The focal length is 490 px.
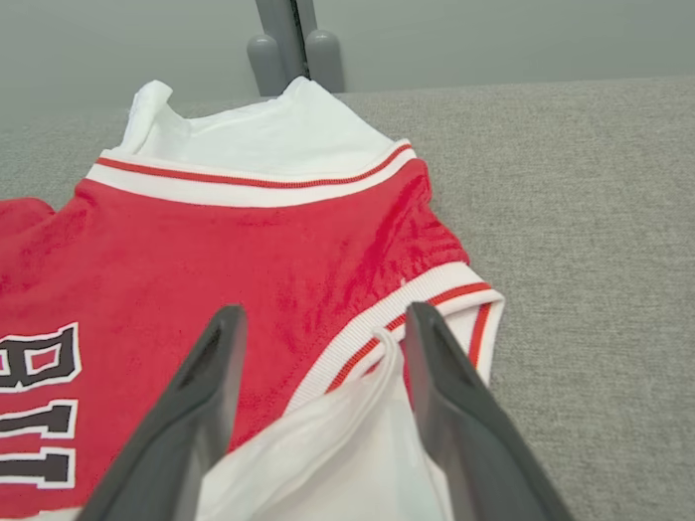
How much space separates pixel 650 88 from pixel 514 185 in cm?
11.9

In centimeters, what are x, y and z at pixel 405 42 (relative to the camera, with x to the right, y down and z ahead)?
(6.6, -25.1, 56.1)

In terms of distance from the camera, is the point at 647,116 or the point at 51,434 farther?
the point at 647,116

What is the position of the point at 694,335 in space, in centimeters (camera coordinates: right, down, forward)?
(11.4, 2.5, 17.0)

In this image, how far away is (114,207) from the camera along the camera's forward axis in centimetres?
22.3

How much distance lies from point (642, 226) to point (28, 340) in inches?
9.71

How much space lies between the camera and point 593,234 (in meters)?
0.20

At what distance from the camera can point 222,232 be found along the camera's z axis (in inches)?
8.32

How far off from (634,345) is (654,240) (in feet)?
0.17

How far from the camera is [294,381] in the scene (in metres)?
0.17

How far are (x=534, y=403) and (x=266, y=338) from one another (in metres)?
0.09

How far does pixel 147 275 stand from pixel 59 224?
5.9 centimetres

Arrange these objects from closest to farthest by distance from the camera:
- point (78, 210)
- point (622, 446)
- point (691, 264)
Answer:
point (622, 446), point (691, 264), point (78, 210)

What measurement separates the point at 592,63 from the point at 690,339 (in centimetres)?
49.1

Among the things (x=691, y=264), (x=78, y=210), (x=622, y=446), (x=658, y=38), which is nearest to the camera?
(x=622, y=446)

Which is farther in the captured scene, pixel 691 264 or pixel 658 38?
pixel 658 38

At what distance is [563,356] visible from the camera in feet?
0.56

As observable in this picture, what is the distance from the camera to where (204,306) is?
0.19 metres

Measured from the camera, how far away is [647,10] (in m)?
0.51

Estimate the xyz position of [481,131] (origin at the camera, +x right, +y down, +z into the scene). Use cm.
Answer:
(6.8, -6.6, 25.4)

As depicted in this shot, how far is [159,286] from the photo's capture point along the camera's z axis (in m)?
0.20

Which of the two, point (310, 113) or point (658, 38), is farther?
point (658, 38)

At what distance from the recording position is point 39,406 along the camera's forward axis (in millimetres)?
171
